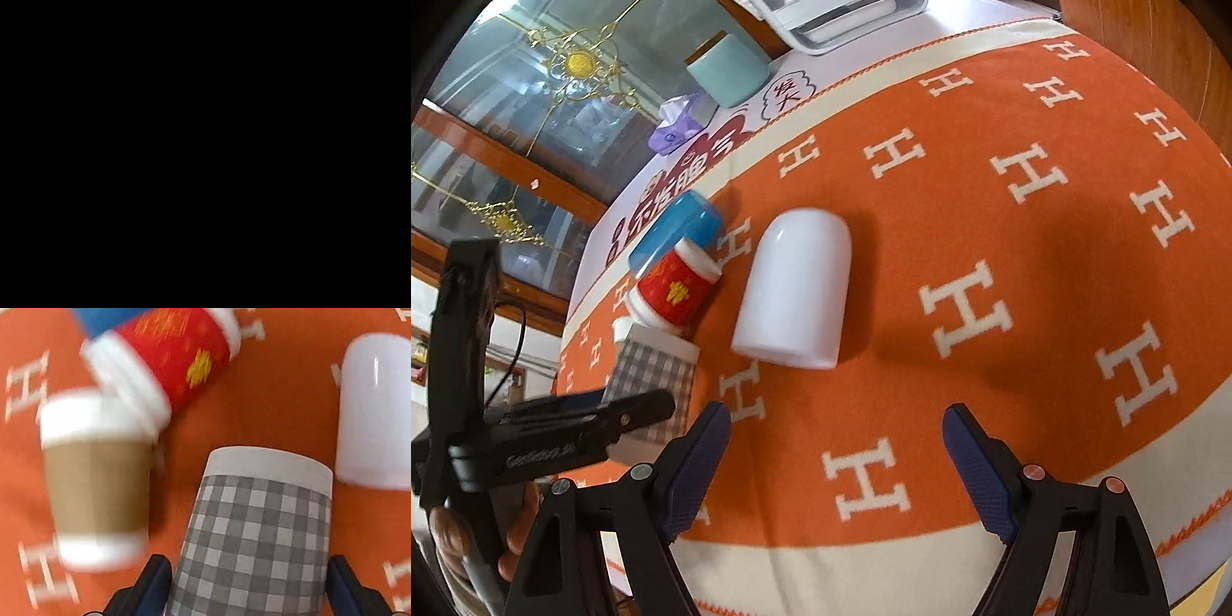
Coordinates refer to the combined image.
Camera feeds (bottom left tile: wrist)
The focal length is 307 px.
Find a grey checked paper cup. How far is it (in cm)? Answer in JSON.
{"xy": [252, 562], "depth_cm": 9.5}
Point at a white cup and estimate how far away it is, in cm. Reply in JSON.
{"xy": [387, 413], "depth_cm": 15.6}
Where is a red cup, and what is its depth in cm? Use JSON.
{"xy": [167, 356], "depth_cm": 14.5}
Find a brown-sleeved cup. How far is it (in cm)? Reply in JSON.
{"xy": [95, 478], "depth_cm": 13.6}
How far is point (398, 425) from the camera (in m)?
0.153
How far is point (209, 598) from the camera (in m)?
0.092
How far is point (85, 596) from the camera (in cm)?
18.1
